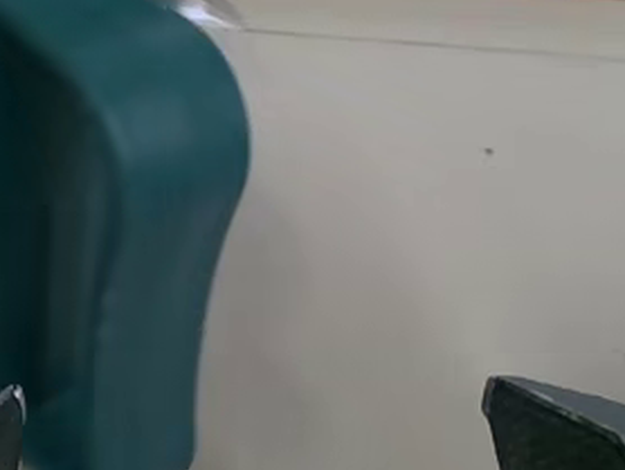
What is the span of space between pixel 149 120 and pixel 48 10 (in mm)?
17

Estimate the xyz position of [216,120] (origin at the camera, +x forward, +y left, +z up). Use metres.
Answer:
(0.097, 0.010, 0.012)

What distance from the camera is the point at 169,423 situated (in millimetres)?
122

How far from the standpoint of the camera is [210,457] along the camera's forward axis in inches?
5.68

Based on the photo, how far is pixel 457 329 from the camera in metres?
0.186

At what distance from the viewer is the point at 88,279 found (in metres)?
0.098

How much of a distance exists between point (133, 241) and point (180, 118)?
0.046 ft

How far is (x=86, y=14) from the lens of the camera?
95mm

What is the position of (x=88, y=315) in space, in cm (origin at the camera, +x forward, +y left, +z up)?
(10.1, 2.6, -0.9)

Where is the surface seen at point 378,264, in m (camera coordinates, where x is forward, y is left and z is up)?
(0.196, -0.014, -0.006)

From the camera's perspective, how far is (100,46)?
0.301 feet

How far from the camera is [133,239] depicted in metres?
0.094

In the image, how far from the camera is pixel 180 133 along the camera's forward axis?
0.093m

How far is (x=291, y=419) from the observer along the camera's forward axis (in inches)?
6.09
